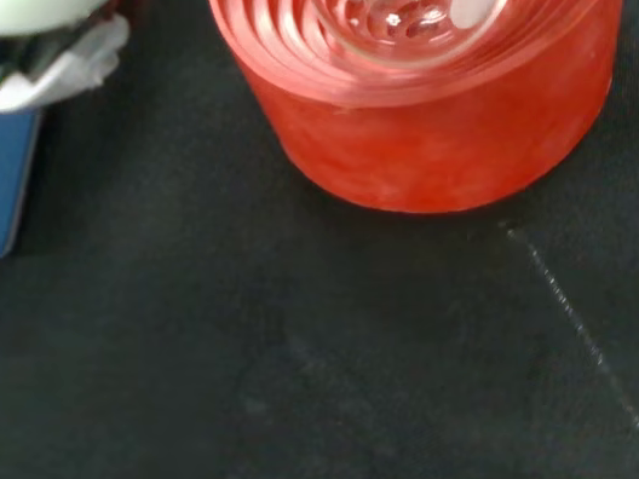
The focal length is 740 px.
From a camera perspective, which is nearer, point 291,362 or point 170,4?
point 291,362

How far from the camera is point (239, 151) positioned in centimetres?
21.3

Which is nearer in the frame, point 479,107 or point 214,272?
point 479,107

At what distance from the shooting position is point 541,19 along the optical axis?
155 mm

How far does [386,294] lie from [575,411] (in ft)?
0.163

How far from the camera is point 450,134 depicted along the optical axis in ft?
0.519

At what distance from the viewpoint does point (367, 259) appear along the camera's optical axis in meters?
0.188

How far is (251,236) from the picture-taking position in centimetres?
19.9

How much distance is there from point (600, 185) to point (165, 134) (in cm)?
12.3

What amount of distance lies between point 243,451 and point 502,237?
81mm

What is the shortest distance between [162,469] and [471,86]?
113 mm

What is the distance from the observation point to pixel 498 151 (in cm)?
16.8

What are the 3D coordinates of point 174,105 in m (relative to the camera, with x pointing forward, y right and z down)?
(0.226, -0.044, -0.041)

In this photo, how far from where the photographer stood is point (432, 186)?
0.177 m

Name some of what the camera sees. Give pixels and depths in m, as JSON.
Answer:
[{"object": "stand", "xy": [438, 117], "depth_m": 0.152}]

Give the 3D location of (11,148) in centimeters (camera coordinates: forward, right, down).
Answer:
(20.0, -8.4, -2.5)

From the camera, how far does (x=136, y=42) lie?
9.51 inches

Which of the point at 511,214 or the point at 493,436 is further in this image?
the point at 511,214
